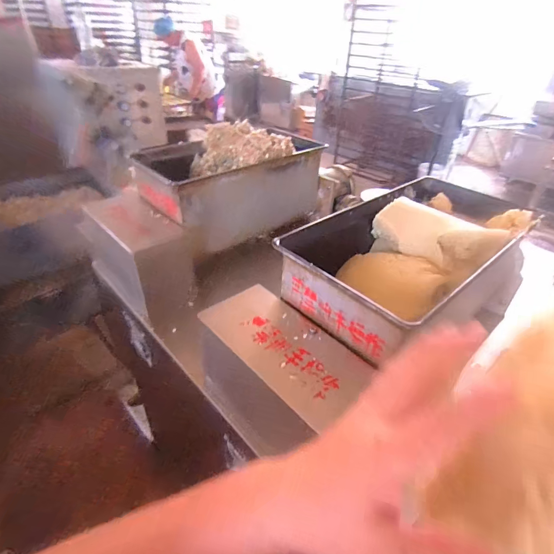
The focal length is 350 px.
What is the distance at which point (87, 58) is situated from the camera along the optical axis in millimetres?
1730

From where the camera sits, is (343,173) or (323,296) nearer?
(323,296)

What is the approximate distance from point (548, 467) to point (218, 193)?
29.00 inches

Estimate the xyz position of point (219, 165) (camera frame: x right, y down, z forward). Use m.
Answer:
(-0.149, -0.291, 0.913)

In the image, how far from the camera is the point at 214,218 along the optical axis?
2.740ft

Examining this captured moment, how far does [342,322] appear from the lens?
48.2 centimetres

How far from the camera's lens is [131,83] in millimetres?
1868

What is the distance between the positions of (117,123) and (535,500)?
2.165 metres

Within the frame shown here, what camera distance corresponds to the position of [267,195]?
92.2cm

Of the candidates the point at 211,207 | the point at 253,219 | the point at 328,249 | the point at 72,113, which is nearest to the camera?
the point at 328,249

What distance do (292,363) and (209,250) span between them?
1.621 feet

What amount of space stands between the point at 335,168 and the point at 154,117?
1353 millimetres

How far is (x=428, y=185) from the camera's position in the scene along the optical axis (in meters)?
0.773

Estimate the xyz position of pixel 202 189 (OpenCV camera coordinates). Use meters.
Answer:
(-0.163, -0.190, 0.765)

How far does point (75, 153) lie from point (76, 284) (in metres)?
0.917

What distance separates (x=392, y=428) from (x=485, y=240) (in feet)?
1.615

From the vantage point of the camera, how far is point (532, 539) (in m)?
0.186

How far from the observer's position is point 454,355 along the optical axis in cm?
22.1

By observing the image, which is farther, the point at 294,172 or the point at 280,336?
the point at 294,172

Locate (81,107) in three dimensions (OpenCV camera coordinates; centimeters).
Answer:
(-96.2, -83.2, 172.0)

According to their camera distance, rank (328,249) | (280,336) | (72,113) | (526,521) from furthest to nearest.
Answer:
(72,113) > (328,249) > (280,336) > (526,521)

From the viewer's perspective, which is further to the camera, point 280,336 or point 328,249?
point 328,249

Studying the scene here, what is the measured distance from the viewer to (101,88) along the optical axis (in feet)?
5.734
